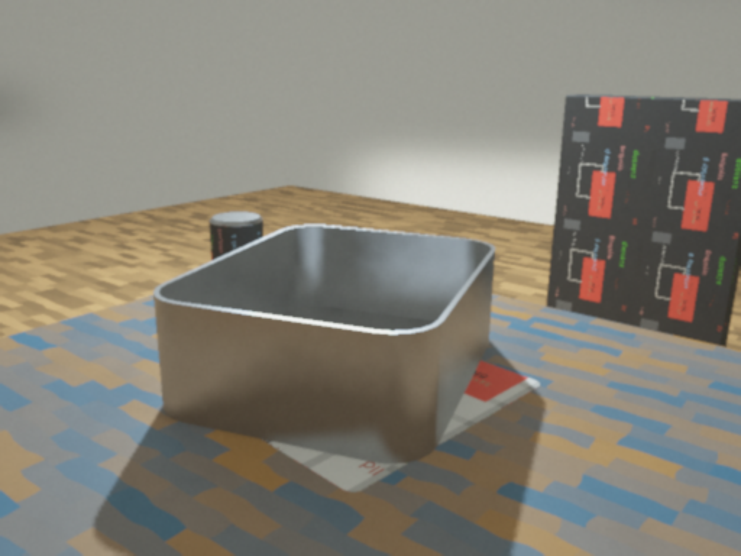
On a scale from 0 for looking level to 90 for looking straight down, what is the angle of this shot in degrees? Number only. 17
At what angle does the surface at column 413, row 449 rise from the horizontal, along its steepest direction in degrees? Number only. 90
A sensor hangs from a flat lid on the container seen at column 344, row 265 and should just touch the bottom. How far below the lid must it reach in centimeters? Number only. 10.6
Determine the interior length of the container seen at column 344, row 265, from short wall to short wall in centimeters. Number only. 31.1
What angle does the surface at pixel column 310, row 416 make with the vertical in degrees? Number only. 0
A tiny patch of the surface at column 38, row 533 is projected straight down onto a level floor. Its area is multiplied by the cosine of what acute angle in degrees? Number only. 0
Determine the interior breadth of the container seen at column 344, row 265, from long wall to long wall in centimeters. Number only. 25.1
